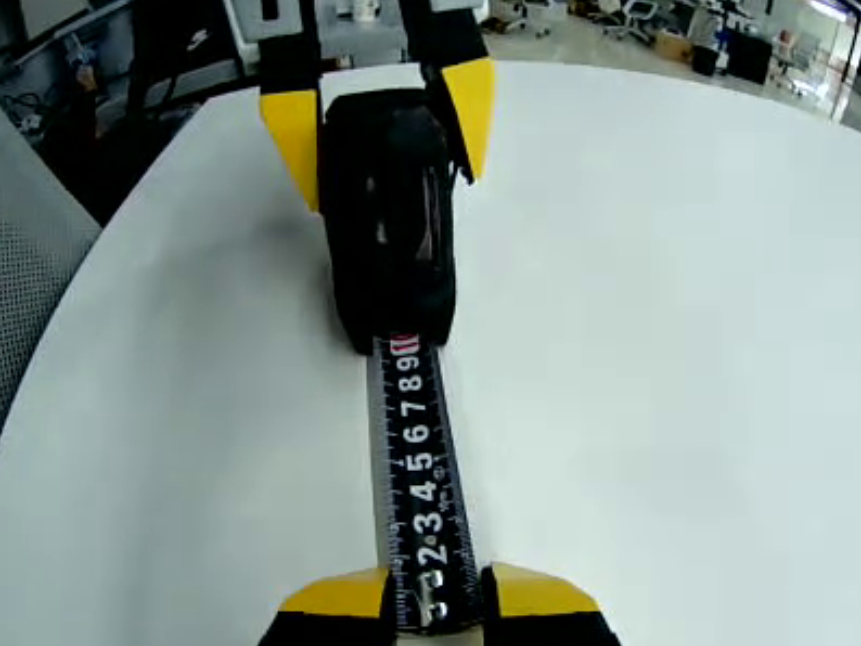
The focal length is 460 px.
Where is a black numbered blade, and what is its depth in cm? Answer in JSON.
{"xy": [434, 571], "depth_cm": 11.5}
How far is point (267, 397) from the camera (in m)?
0.17
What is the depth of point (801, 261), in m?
0.22
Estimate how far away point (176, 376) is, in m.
0.18
